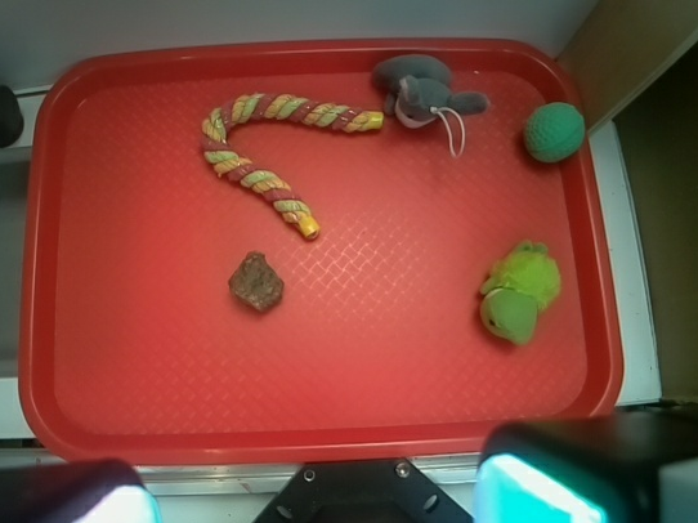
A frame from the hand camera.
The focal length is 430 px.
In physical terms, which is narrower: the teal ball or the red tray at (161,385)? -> the teal ball
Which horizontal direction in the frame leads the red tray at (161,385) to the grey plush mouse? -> right
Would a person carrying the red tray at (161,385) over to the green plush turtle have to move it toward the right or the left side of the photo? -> right
